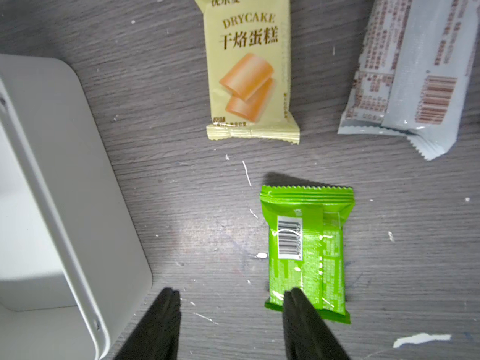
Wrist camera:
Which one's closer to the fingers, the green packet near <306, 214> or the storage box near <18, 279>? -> the green packet
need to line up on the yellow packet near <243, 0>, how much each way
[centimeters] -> right 0.0cm, up 9.4cm
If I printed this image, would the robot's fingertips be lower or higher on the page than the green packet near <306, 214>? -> lower
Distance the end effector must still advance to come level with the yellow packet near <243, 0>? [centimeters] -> 8.6cm
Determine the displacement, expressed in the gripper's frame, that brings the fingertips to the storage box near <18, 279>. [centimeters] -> left 20.1cm, down 11.2cm, forward 9.6cm
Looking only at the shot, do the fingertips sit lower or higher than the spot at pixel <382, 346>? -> higher
